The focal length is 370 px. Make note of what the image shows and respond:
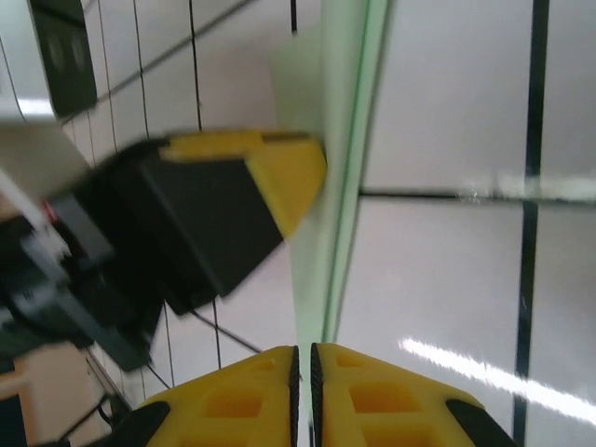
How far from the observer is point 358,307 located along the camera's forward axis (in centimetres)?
16.2

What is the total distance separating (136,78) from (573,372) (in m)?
0.358

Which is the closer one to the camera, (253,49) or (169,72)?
(253,49)

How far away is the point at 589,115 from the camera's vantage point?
0.093 metres

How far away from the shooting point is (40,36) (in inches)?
4.39

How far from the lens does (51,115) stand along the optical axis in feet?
0.387

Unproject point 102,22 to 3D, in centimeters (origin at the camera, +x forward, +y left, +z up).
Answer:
(37.4, 20.0, 21.0)

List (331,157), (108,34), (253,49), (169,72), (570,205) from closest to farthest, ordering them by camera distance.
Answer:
(570,205) < (331,157) < (253,49) < (169,72) < (108,34)

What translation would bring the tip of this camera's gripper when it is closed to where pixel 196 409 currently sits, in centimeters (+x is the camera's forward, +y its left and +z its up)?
(-3.0, 1.9, 0.3)

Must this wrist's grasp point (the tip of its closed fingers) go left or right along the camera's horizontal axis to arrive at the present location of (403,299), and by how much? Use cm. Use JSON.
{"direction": "right", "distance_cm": 3.9}

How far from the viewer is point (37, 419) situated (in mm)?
675

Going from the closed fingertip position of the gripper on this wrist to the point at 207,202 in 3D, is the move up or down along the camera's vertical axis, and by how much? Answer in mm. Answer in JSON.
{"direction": "up", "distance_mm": 43}

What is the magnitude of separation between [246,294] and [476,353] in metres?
0.142

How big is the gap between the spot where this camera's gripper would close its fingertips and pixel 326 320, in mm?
88

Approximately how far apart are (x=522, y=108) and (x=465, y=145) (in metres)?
0.019

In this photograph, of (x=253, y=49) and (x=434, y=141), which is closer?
(x=434, y=141)

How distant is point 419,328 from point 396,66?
98 millimetres

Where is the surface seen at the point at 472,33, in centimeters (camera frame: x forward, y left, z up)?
(11.1, -5.4, 5.9)

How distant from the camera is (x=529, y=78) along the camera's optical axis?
4.02 inches

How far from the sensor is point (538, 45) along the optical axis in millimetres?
99

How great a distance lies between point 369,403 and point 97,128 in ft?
1.556

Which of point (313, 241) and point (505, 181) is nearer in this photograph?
point (505, 181)

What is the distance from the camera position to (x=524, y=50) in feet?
0.334

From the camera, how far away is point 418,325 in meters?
0.140

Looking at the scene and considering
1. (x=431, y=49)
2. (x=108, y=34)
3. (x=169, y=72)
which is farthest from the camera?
(x=108, y=34)

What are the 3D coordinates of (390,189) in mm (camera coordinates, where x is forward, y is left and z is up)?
(141, -36, 15)
